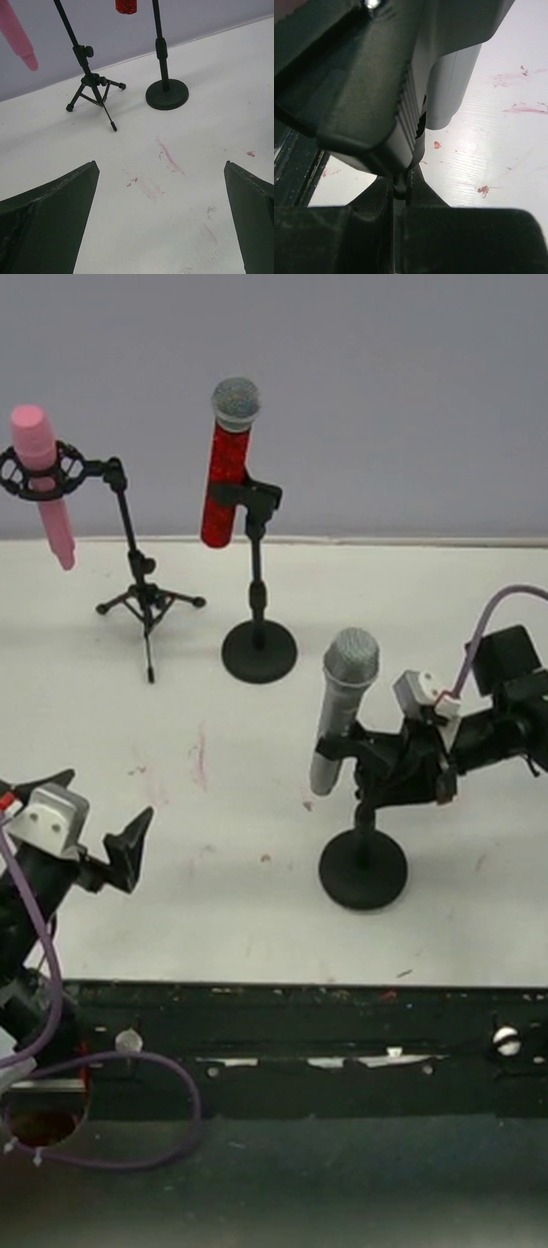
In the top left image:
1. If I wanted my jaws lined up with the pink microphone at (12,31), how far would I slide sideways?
Left: 24.9 cm
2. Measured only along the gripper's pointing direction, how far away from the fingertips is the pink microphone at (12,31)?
Approximately 28.2 cm
